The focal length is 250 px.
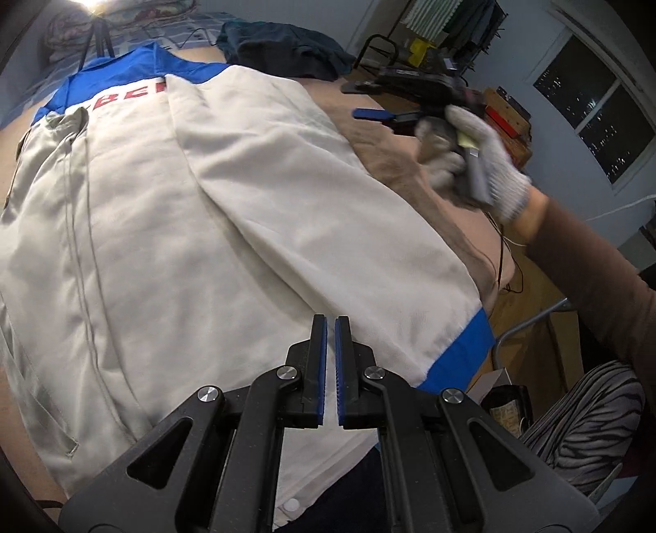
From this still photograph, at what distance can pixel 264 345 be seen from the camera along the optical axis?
0.175 metres

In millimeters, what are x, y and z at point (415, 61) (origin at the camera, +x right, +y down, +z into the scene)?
(866, -1968, 1808)

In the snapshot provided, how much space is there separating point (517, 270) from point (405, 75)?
1.557 metres

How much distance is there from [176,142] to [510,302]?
1502mm

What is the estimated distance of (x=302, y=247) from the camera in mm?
202

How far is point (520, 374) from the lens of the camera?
3.009 ft

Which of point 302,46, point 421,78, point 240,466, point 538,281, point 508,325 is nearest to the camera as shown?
point 240,466

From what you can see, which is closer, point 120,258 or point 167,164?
point 120,258

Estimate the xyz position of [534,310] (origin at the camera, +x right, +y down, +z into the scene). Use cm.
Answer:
(129.0, 30.8, 117.7)

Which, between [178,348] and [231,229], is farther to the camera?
[231,229]

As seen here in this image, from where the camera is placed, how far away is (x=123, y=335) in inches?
5.49

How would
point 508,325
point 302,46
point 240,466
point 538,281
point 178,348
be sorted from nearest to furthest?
1. point 240,466
2. point 178,348
3. point 302,46
4. point 508,325
5. point 538,281

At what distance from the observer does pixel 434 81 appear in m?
0.189

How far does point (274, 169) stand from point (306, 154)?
3.9cm

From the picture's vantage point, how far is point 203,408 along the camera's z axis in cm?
6.1

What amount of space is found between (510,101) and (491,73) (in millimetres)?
1518

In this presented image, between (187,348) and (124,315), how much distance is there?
60mm

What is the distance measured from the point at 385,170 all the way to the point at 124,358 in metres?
0.373

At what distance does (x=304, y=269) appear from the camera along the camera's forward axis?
0.617 ft

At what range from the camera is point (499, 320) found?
1.006 m

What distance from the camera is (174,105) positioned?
243 mm

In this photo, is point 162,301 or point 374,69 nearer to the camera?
point 162,301

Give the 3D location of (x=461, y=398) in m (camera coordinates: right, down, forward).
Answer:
(0.043, 0.044, 0.064)
